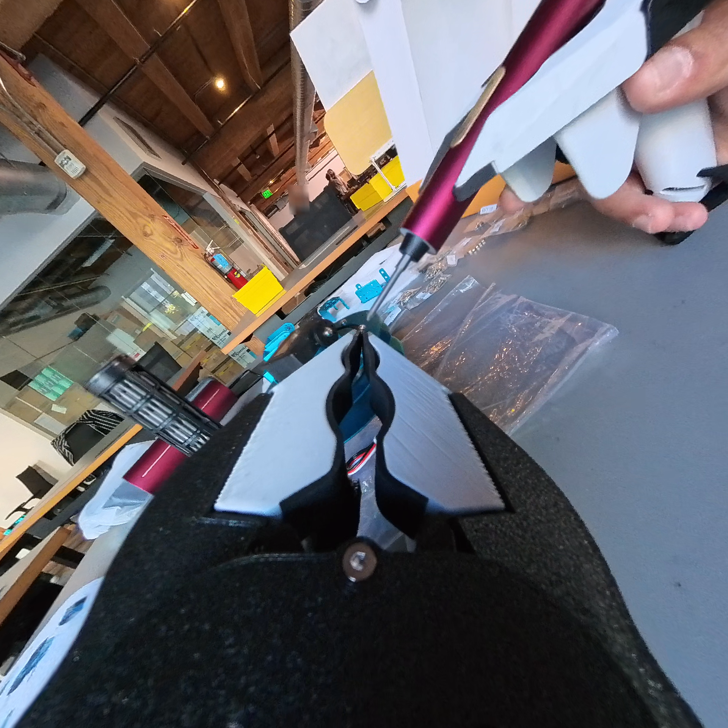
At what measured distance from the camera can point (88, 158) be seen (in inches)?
79.44

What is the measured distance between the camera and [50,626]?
13.61 inches

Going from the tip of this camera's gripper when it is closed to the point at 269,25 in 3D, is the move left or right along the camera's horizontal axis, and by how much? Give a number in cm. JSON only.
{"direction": "left", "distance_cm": 146.8}

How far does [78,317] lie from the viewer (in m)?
3.800

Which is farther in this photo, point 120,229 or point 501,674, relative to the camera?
point 120,229

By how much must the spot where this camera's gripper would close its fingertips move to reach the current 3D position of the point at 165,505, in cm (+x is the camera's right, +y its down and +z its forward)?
(-4.2, 4.4, -8.9)

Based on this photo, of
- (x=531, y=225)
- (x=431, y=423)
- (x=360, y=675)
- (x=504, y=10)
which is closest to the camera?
(x=360, y=675)

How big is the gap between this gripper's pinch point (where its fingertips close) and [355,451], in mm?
123

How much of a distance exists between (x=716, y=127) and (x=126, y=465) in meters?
0.750

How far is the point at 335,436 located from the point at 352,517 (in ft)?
0.458

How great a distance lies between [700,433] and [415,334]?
0.224 m

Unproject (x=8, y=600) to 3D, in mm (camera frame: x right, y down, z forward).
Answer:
(-784, 520, 673)

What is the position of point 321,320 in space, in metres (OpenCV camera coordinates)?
(-0.030, -0.030, 0.212)

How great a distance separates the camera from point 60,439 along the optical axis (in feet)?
10.078

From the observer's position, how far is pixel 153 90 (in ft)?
13.879

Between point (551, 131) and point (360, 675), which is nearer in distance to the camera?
point (360, 675)

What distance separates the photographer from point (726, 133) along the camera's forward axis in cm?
15.2

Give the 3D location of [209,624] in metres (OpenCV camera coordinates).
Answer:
(-0.022, 0.038, 0.044)

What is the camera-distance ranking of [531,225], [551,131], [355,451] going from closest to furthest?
[551,131], [355,451], [531,225]

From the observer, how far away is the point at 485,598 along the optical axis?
0.047 metres

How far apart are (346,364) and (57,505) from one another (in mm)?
2460

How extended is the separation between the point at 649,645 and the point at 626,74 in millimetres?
178

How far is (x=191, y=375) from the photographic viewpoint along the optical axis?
180.4 cm

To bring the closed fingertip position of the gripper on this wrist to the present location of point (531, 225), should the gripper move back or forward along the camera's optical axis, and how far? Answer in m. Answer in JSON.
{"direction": "forward", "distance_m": 0.180}

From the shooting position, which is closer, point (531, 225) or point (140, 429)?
point (531, 225)

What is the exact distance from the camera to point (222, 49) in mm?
4552

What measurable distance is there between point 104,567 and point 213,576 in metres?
0.538
